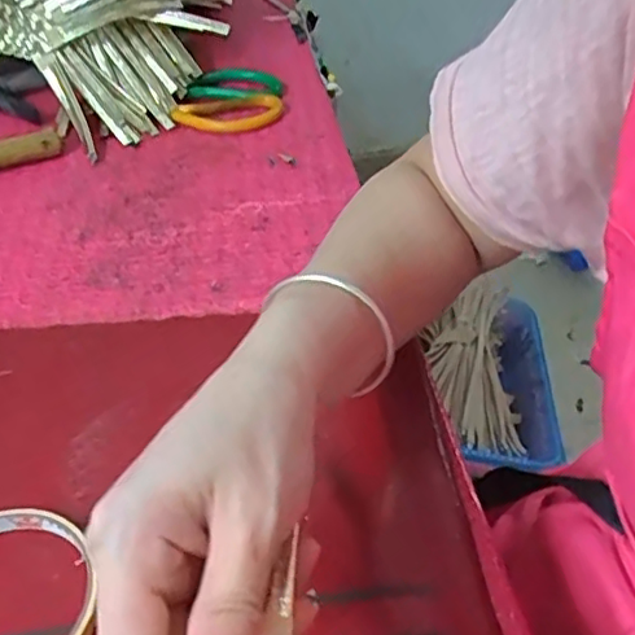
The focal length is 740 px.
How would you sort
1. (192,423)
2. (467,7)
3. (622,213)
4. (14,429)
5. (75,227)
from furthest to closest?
1. (467,7)
2. (75,227)
3. (14,429)
4. (622,213)
5. (192,423)

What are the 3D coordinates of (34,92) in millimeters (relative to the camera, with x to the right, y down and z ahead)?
(-259, -205, 672)

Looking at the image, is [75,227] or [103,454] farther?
[75,227]

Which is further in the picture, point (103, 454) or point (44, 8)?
point (44, 8)

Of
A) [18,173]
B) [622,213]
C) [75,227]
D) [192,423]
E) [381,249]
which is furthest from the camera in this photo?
[18,173]

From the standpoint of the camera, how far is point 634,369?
0.248 metres

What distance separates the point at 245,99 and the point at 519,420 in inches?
28.99

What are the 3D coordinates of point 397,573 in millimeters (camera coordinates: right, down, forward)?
(33, 107, 308)

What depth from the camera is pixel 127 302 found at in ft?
1.554

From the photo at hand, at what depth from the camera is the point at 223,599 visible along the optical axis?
7.32 inches

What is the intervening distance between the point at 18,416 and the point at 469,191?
0.254 metres

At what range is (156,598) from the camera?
186 mm

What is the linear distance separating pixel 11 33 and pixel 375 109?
1141 millimetres

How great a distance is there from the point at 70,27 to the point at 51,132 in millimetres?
90

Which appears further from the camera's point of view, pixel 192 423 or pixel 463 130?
pixel 463 130

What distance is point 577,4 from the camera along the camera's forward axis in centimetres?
26.1

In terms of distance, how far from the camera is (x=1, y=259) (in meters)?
0.514

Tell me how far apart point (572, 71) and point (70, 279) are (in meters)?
0.347

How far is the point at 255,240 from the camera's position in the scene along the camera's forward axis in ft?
1.719

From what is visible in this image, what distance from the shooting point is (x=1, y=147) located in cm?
58.8

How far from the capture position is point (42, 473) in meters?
0.352

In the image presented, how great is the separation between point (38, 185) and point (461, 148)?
374 millimetres

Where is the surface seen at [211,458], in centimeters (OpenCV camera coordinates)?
(-2.9, 3.8, 20.2)
